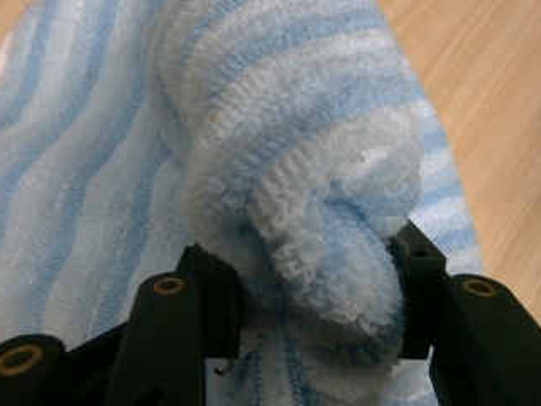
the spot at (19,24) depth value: 14 centimetres
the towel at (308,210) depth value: 7 centimetres
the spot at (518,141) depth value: 21 centimetres
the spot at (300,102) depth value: 7 centimetres
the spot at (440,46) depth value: 21 centimetres
